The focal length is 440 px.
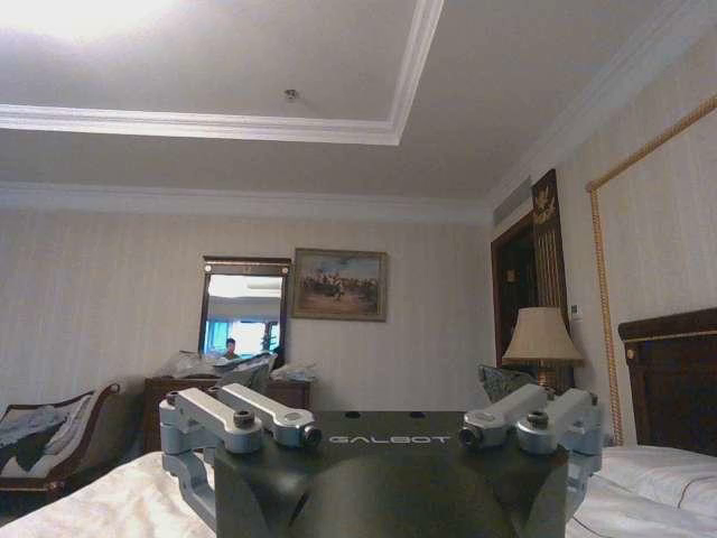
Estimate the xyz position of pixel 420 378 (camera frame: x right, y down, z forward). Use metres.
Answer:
(0.577, 0.908, 3.746)

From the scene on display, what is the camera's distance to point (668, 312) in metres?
1.867

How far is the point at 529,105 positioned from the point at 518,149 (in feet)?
1.803

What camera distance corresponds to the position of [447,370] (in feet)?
12.391

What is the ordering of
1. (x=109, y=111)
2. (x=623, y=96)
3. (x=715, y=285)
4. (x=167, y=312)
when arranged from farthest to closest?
(x=167, y=312), (x=109, y=111), (x=623, y=96), (x=715, y=285)

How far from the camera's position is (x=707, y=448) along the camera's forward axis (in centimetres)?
160.3

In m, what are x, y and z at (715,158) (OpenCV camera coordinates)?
(1.396, -0.439, 1.671)

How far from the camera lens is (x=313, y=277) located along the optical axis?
12.682ft

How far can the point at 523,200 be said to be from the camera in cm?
338.3

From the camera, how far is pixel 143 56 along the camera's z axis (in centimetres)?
238.3

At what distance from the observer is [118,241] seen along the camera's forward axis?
3.792m

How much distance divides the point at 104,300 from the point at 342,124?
2.474m

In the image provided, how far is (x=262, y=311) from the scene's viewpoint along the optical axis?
3.749 metres

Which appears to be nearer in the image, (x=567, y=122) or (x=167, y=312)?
(x=567, y=122)

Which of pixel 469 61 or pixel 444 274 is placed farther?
pixel 444 274

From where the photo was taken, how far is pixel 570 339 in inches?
103.17

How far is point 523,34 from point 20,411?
430.1 centimetres

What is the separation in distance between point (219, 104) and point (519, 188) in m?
2.313

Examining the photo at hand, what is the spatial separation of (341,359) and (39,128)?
2.746m

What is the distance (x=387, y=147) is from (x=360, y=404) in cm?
206.1

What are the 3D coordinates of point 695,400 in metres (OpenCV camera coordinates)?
(1.312, 0.493, 1.663)

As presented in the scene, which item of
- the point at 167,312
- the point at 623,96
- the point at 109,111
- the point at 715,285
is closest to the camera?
the point at 715,285
